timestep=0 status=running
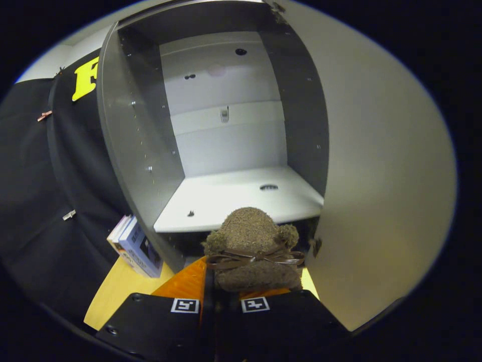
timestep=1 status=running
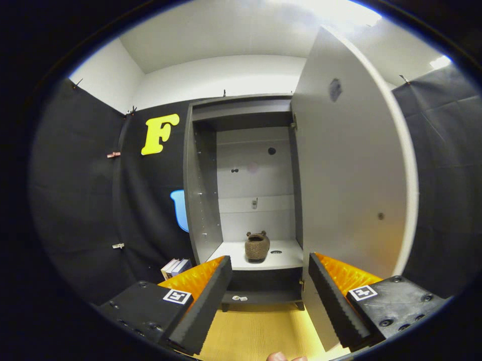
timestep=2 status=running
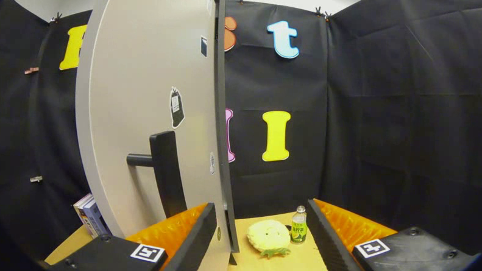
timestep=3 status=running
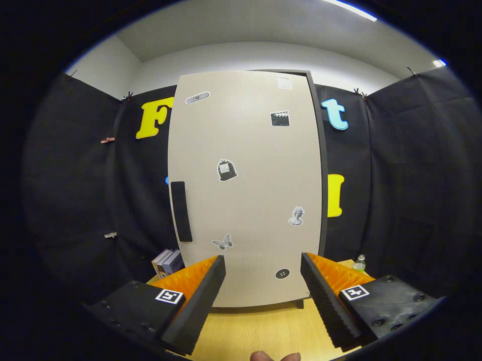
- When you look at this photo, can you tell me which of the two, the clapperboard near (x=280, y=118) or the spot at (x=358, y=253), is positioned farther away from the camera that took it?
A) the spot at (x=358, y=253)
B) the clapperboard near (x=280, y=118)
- A
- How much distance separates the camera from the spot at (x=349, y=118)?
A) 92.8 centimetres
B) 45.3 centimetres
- A
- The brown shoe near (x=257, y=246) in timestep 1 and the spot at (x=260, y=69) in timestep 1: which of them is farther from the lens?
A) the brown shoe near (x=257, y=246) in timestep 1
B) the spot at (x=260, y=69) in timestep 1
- B
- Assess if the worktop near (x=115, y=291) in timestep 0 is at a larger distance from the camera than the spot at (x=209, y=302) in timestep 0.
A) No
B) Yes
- B
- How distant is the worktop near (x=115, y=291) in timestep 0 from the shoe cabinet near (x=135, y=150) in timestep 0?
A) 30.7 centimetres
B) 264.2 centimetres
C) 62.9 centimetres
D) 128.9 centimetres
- C
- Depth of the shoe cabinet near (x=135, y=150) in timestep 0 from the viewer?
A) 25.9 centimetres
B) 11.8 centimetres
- A
